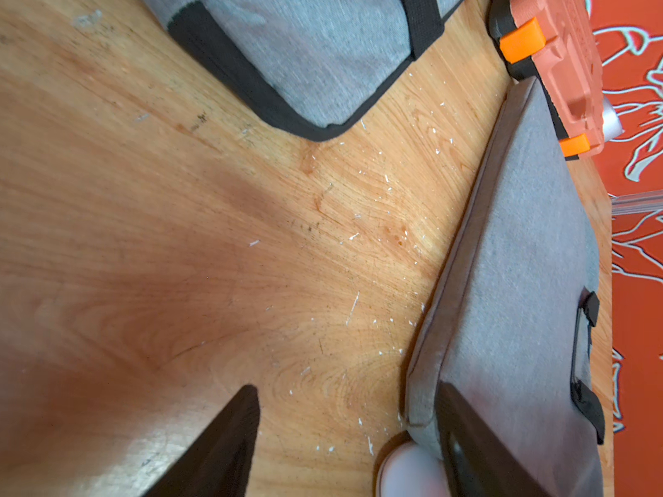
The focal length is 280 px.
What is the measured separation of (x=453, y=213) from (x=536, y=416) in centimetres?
18.6

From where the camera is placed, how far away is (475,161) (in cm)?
27.8

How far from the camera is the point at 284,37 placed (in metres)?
0.133

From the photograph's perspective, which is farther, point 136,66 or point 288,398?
point 288,398

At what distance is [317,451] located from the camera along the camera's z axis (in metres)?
0.158

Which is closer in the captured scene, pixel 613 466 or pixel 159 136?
pixel 159 136

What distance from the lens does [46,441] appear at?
0.100 meters

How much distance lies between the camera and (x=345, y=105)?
0.155 metres

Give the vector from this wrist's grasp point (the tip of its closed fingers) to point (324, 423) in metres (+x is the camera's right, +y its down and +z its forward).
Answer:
(-0.008, 0.045, 0.065)

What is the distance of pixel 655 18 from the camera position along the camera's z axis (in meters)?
0.397

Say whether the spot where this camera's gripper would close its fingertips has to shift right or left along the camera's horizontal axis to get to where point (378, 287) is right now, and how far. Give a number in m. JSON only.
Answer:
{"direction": "right", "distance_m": 0.029}

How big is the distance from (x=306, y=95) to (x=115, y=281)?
116 mm

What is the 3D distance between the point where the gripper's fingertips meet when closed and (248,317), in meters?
0.065

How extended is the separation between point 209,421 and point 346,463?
0.293 feet

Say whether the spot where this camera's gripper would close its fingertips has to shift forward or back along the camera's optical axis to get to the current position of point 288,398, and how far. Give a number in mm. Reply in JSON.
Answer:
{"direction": "forward", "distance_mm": 53}

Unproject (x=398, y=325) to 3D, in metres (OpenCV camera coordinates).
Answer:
(0.049, 0.052, 0.200)

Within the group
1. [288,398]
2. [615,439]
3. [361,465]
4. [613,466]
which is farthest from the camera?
[615,439]

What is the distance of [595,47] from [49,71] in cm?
67.3

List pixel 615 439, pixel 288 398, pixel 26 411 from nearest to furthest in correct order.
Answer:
pixel 26 411 → pixel 288 398 → pixel 615 439

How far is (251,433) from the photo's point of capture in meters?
0.091

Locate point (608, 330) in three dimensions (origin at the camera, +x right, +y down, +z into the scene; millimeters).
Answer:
(577, 159, 558)

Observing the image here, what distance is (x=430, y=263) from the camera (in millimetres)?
225

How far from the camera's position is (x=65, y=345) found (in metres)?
0.103

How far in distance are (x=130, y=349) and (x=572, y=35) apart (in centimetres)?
53.1

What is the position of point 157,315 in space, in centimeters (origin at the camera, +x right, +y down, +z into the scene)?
(-7.2, 2.6, 11.9)

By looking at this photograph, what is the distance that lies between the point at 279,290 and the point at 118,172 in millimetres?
85

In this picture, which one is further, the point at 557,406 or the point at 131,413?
the point at 557,406
